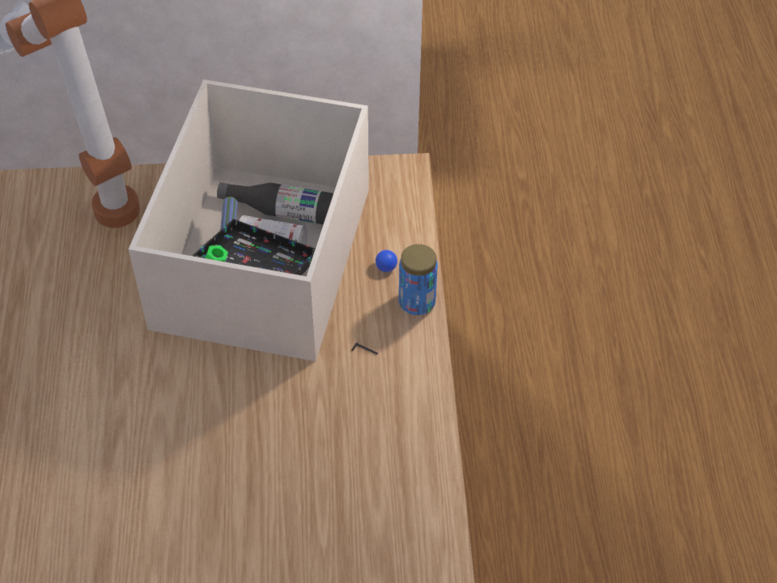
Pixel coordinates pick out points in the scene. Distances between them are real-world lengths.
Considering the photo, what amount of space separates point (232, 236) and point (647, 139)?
1.828m

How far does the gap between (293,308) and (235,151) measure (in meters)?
0.458

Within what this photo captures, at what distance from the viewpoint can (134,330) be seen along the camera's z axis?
7.433 feet

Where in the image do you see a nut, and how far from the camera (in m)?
(217, 252), 2.190 m

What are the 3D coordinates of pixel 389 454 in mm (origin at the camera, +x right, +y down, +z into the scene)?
(2, 264, 2118)

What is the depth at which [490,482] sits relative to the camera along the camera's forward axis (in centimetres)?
308.7

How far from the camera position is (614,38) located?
4.033 m

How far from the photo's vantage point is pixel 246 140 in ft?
7.936

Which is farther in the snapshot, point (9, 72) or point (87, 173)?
point (9, 72)

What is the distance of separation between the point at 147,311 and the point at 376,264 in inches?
16.15

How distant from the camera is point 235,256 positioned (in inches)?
88.22

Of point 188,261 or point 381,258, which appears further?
point 381,258

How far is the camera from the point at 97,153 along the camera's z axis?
228.0 centimetres

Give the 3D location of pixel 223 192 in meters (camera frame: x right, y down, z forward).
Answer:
(-0.302, -0.182, 2.404)

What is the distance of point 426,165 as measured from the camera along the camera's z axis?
8.221 feet

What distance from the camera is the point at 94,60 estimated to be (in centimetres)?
273.5

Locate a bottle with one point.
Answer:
(281, 200)

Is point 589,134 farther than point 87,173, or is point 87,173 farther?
point 589,134

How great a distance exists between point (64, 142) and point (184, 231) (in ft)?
2.336
